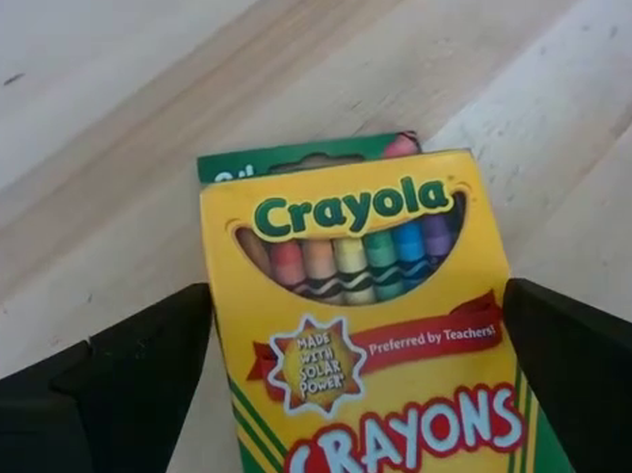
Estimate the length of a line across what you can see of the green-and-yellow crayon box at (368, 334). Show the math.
Physical span ≈ 6.4 cm
Edges: (225, 357), (501, 313)
Apparent span = sqrt((501 - 225)^2 + (357 - 313)^2) = 279 px
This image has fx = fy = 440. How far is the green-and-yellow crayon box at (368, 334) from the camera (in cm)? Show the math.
Distance = focal length * physical span / apparent span = 440 * 6.4 / 279 = 10.1 cm
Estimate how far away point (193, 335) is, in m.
0.093
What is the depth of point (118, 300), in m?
0.116
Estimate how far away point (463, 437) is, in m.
0.098
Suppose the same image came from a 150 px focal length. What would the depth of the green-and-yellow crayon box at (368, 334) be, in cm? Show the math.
Distance = focal length * physical span / apparent span = 150 * 6.4 / 279 = 3.4 cm
